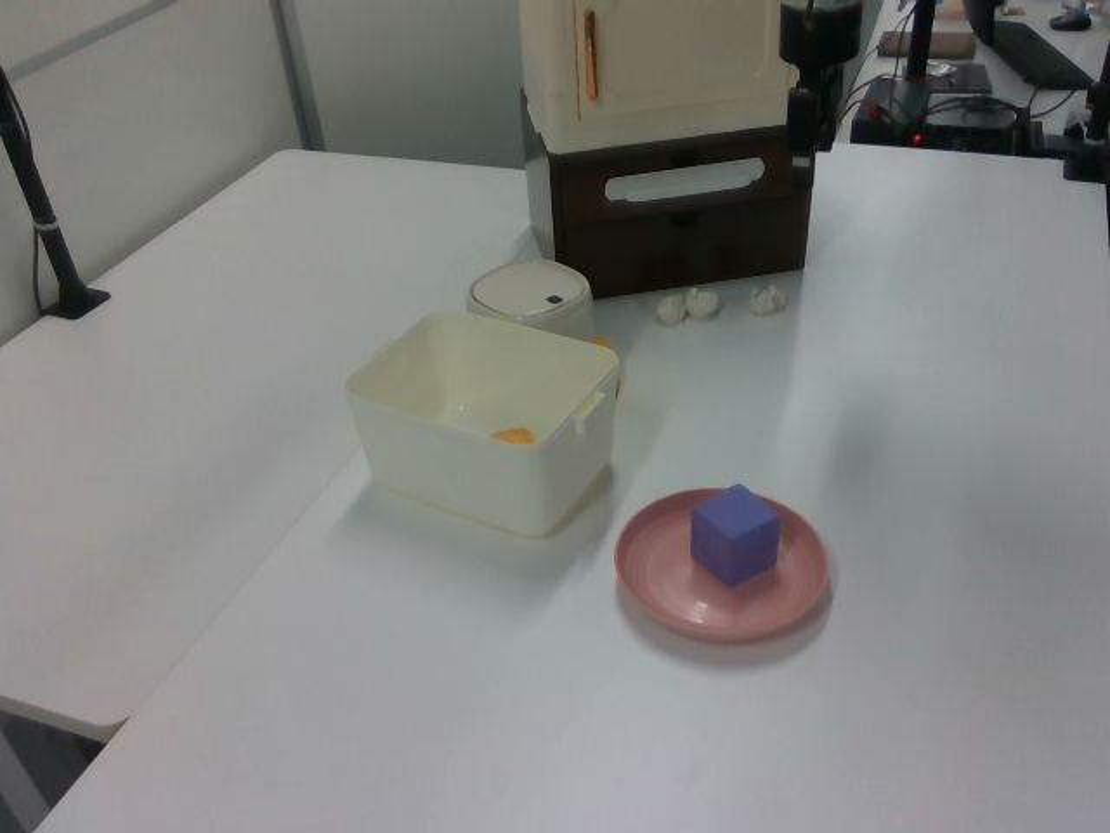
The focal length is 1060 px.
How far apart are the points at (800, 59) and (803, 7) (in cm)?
4.6
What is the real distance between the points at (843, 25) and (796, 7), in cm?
4.6
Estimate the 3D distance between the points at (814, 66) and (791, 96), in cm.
3.8
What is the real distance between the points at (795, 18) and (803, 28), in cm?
1.3
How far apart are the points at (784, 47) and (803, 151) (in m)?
0.100
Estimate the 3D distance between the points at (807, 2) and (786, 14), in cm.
3.7
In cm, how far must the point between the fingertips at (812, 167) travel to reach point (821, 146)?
4.4
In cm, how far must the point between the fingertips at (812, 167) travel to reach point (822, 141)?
4.5
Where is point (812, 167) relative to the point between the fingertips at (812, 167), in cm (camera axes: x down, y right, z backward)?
1.2, -1.3, 5.2
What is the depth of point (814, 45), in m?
0.979
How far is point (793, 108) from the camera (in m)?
0.987
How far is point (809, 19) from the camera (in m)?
0.971
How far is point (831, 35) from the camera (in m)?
0.971
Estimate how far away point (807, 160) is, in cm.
102.5
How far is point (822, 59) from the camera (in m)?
0.984
